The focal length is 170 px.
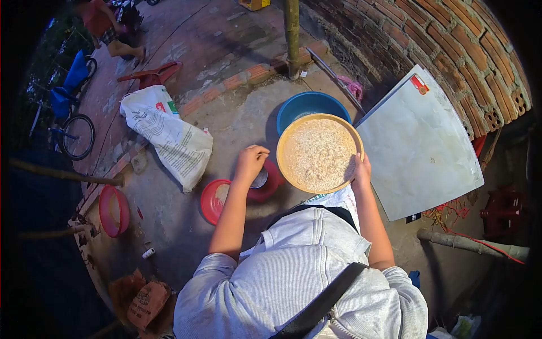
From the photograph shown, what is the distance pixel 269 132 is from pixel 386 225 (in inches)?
36.69

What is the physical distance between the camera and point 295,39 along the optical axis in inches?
26.60

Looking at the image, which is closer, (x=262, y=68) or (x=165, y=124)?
(x=165, y=124)

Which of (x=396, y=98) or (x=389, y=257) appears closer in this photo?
(x=389, y=257)

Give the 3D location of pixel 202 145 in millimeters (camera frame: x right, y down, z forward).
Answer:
(-439, -138, 989)

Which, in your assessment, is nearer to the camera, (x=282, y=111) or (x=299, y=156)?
(x=299, y=156)

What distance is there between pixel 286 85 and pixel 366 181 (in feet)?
3.02

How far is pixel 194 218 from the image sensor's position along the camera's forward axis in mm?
995

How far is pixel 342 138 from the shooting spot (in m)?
0.52

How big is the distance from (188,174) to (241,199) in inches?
26.10

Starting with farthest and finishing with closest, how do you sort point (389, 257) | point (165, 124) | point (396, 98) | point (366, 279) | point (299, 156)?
1. point (165, 124)
2. point (396, 98)
3. point (299, 156)
4. point (389, 257)
5. point (366, 279)

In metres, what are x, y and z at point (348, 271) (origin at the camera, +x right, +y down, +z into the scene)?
(0.110, 0.154, 0.211)

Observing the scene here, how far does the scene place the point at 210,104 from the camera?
41.50 inches

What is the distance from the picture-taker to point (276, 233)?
356 mm

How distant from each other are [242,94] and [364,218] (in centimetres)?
103.2

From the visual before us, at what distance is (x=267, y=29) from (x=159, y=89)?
1.03 meters

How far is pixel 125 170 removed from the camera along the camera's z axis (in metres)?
1.06

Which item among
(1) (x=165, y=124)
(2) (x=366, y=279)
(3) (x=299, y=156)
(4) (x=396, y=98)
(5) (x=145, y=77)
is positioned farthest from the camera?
(5) (x=145, y=77)

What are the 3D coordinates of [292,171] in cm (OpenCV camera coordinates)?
(5.3, 0.8, 53.1)

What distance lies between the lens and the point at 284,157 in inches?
21.80

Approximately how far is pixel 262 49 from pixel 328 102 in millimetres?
786

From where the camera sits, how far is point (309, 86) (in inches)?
41.90

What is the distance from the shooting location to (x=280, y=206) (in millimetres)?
941
